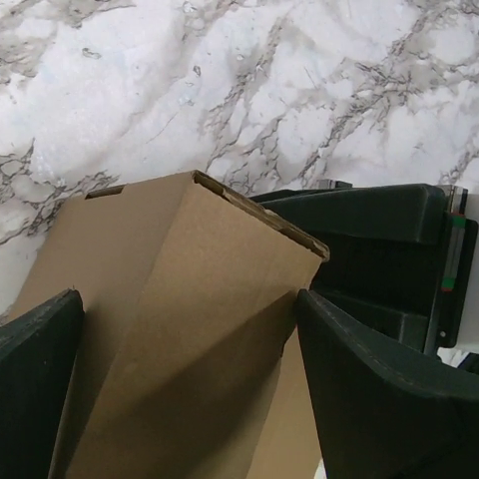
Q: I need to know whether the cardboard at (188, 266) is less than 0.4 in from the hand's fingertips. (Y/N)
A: N
